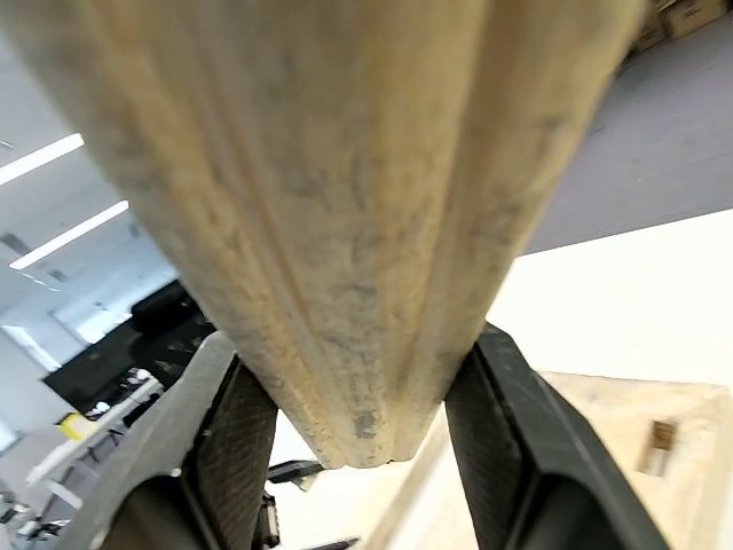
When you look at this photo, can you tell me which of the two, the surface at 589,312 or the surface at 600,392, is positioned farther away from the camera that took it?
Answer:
surface at 589,312
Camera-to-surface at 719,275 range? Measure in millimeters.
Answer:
290
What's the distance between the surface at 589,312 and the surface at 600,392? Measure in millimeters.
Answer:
132
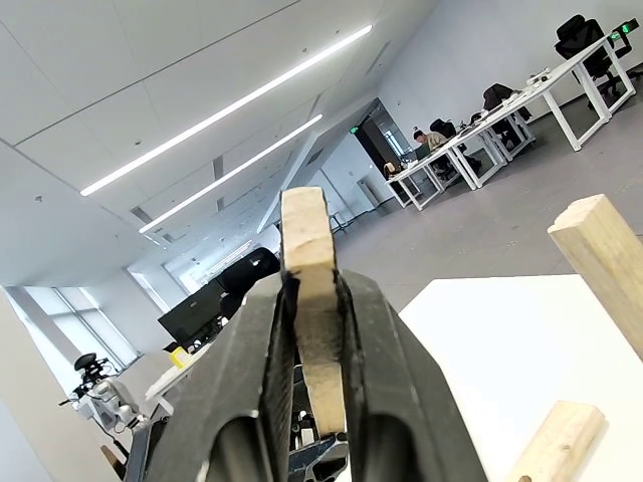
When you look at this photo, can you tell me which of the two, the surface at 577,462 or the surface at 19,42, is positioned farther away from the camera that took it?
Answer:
surface at 19,42
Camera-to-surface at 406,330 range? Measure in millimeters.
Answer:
68
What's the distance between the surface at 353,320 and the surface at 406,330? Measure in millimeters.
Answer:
12
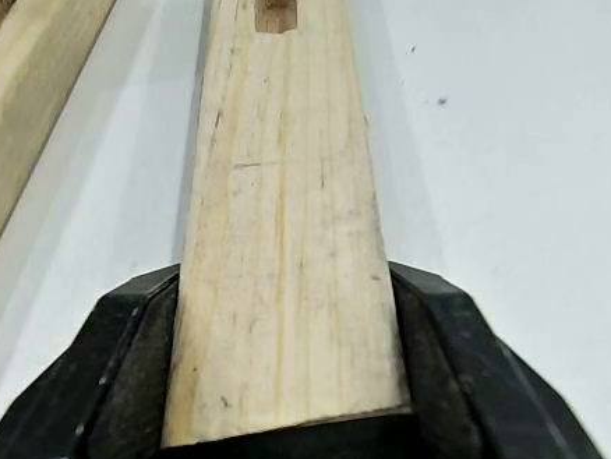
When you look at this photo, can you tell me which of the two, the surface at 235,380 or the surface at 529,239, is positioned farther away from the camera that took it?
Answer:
surface at 529,239
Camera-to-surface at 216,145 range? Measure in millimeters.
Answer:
100
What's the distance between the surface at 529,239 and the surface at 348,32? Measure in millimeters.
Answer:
74
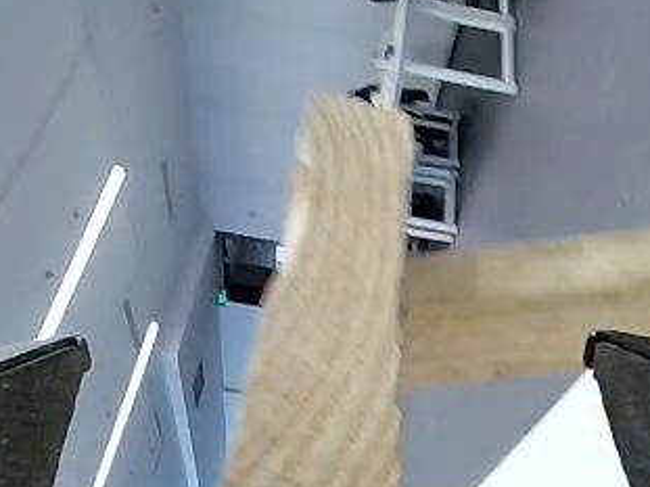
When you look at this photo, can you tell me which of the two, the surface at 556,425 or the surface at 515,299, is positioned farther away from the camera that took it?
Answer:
surface at 556,425
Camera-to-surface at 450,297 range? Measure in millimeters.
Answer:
109
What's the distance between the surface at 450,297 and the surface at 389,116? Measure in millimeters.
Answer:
32
